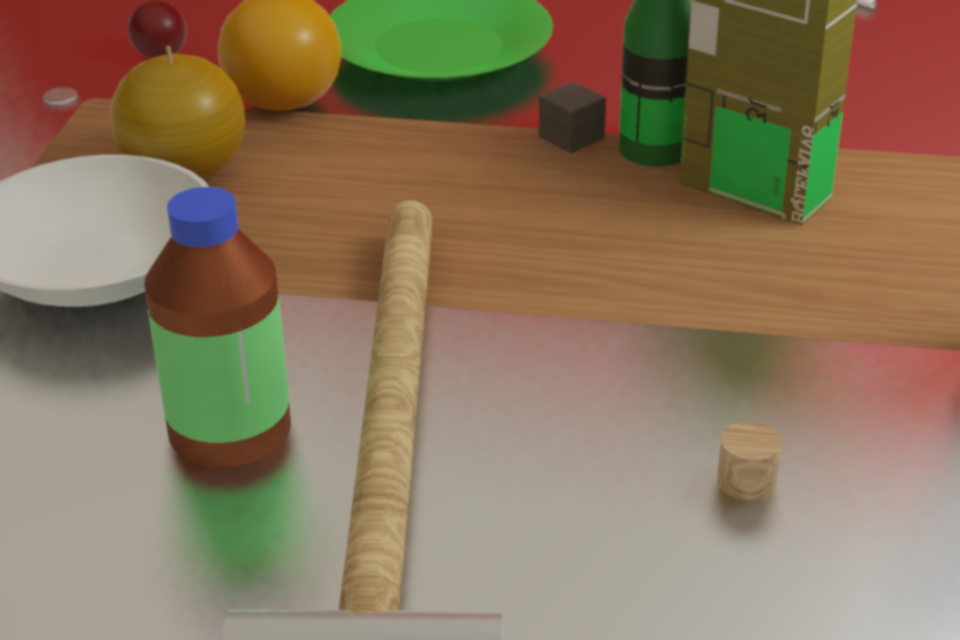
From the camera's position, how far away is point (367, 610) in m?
0.651

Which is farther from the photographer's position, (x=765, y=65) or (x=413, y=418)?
(x=765, y=65)

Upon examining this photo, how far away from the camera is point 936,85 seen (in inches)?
42.34

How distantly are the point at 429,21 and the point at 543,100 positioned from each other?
18.6 centimetres

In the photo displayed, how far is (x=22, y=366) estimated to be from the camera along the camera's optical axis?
83.2 centimetres

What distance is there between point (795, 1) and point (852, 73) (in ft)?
0.788

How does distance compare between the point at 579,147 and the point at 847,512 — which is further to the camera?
the point at 579,147

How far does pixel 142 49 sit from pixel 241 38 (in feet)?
0.399

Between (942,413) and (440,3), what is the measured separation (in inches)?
20.84

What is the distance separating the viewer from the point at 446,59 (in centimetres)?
110.7

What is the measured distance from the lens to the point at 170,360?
73.6 cm

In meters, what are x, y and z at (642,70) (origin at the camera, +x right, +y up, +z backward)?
(0.096, 0.147, -0.958)

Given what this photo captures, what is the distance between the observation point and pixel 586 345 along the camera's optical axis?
84.1 centimetres

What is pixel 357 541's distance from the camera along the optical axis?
68.7cm

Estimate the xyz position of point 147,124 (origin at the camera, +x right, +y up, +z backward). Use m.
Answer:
(-0.191, 0.112, -0.934)

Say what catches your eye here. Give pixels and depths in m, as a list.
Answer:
- cube [572,117]: 0.991 m
- ball [156,29]: 1.094 m

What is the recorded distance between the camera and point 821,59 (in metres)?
0.873

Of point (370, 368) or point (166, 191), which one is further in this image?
point (166, 191)
